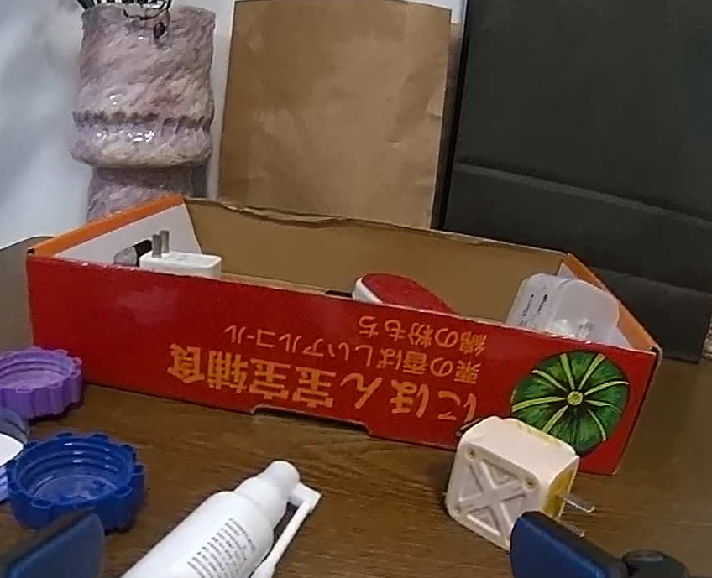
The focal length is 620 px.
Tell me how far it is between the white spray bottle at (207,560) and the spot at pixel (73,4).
Around 0.644 meters
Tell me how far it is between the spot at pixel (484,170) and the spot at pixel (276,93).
Around 0.201 meters
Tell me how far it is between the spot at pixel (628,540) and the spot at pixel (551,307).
Around 0.140 meters
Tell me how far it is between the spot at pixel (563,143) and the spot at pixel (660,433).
Around 0.244 meters
